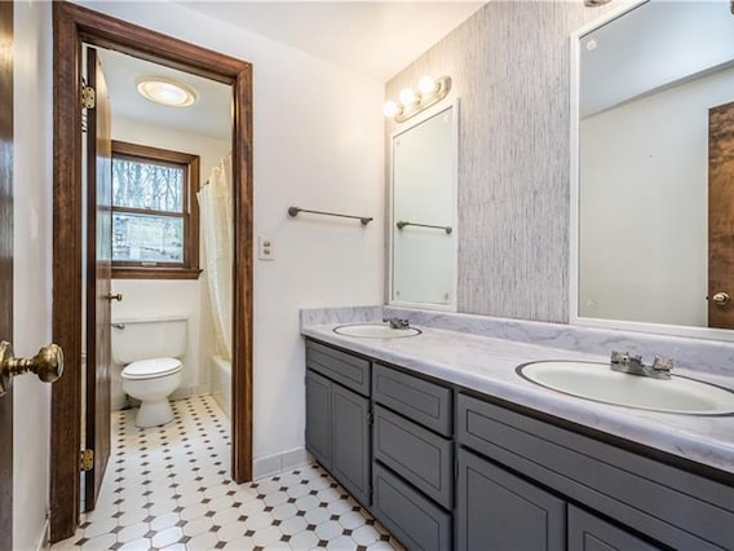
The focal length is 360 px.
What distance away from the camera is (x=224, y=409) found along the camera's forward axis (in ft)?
9.28

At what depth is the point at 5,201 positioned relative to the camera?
24.3 inches

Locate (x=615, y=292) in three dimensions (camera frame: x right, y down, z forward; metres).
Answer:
(0.88, 0.06, 1.24)

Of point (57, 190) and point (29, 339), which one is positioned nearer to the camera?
point (29, 339)

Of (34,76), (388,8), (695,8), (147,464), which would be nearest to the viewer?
(695,8)

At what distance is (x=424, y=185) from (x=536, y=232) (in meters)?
0.81

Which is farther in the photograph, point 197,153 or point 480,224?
point 197,153

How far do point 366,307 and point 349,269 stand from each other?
0.26 m

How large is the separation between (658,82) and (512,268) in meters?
0.80

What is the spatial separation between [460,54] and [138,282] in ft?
9.26

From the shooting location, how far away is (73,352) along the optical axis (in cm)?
152

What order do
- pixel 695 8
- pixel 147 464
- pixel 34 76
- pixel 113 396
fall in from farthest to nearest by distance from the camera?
pixel 113 396 > pixel 147 464 > pixel 34 76 > pixel 695 8

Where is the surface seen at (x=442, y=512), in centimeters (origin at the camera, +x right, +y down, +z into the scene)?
(24, 76, 115)

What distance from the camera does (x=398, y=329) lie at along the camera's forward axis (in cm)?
197

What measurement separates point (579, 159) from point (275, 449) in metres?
1.99

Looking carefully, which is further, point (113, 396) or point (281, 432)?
point (113, 396)

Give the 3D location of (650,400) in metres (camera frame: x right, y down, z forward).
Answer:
(0.79, 0.35, 0.98)

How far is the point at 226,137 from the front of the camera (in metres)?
3.32

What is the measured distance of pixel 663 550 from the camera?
2.16 feet

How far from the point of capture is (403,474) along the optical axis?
1.31 m

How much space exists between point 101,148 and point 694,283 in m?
2.46

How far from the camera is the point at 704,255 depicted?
1.04 metres

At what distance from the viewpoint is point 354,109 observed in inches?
88.7
